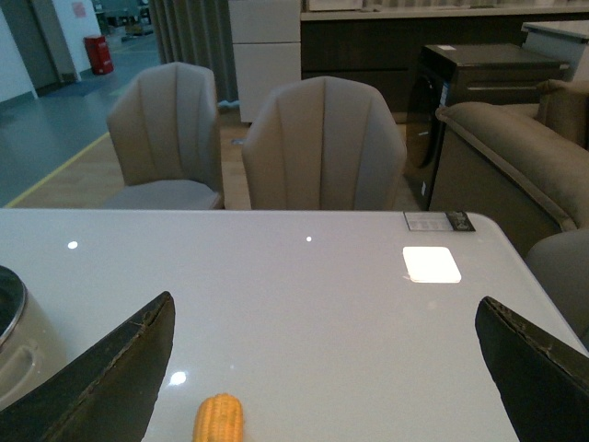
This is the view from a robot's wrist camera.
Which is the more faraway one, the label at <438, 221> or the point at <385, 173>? point at <385, 173>
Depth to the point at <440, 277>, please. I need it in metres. 0.653
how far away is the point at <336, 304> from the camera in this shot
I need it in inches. 23.6
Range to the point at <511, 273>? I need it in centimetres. 66.2
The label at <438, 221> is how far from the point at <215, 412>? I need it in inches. 24.4
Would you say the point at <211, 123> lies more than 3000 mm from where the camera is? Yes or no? no
